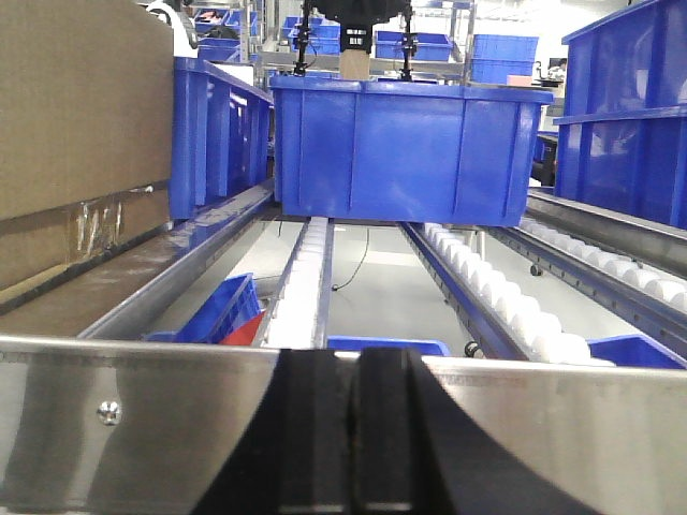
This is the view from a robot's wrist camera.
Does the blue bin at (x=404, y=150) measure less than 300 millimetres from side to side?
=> Yes.
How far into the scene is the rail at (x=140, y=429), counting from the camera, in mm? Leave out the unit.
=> 206
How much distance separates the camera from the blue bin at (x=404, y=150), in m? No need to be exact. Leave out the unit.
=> 0.66
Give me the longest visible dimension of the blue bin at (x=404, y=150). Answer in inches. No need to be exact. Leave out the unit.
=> 13
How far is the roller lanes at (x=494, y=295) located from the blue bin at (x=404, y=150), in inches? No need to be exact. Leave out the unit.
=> 12
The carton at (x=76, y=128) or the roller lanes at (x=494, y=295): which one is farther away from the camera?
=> roller lanes
